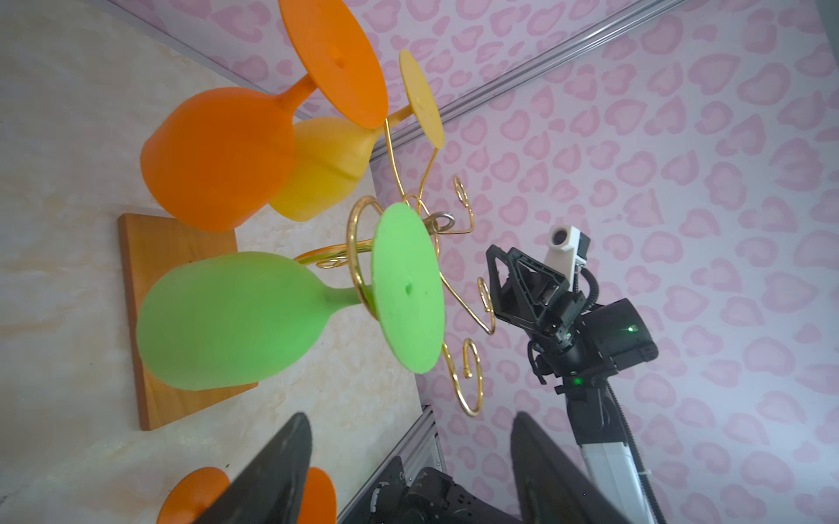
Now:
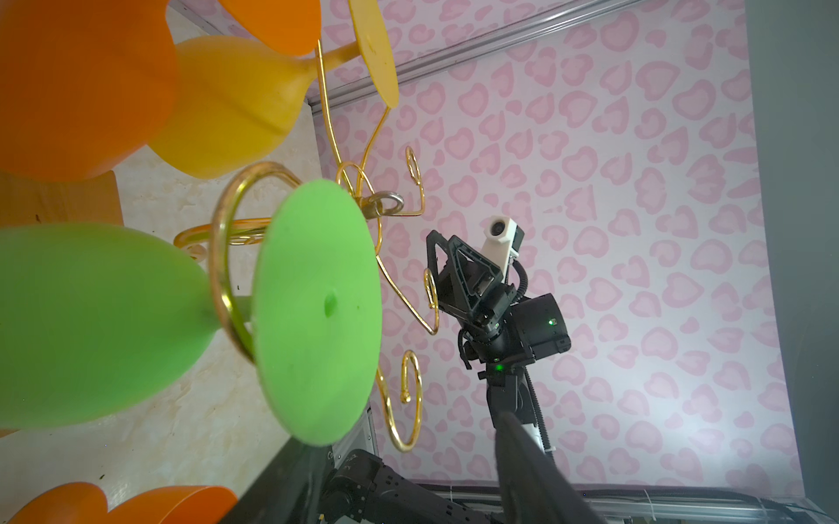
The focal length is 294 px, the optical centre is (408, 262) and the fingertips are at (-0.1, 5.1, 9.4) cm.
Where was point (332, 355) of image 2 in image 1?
[411, 320]
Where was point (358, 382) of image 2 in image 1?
[428, 342]
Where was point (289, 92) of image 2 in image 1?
[362, 149]
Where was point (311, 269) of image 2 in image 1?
[396, 261]
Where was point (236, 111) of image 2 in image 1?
[326, 169]
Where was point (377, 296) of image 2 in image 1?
[440, 292]
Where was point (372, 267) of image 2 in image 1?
[434, 267]
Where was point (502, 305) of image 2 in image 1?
[571, 313]
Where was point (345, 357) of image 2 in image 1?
[419, 325]
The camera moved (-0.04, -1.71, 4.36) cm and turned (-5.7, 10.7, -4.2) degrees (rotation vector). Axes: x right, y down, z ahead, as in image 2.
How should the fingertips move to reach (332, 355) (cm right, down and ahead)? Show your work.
Match in image 1: (411, 320)
Lens distortion: small
Without the rotation = (411, 320) rotated by (5.7, -10.7, 4.2) degrees = (353, 289)
Shift in y = 289 − 355 = -66 px
Pixels from centre = 289 − 262 = 27 px
Depth = (focal length × move down − pixels from centre × move ahead) ÷ shift = (294 × (-1.71) − 27 × 4.36) ÷ (-66) = (-502.74 − 117.72) ÷ (-66) = -620.46 ÷ (-66) = 9.4 cm
Right of the camera ≈ -2.4 cm
Down from the camera ≈ 2.8 cm
From the fingertips = (right, down, depth) − fingertips = (-2.4, 2.8, 9.4) − (-0.1, 5.1, 9.4) = (-2.3, -2.3, 0.0) cm
Would closing now pinch that exact spot? no
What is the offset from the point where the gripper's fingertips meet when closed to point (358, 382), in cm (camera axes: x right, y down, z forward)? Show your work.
Match in image 1: (428, 342)
Lens distortion: small
Without the rotation = (428, 342) rotated by (5.7, -10.7, 4.2) degrees = (368, 311)
Shift in y = 311 − 382 = -71 px
Pixels from centre = 311 − 262 = 49 px
Depth = (focal length × move down − pixels from centre × move ahead) ÷ shift = (294 × (-1.71) − 49 × 4.36) ÷ (-71) = (-502.74 − 213.64) ÷ (-71) = -716.38 ÷ (-71) = 10.1 cm
Right of the camera ≈ -1.7 cm
Down from the camera ≈ 3.9 cm
From the fingertips = (right, down, depth) − fingertips = (-1.7, 3.9, 10.1) − (-0.1, 5.1, 9.4) = (-1.6, -1.2, 0.7) cm
Would closing now pinch that exact spot? maybe
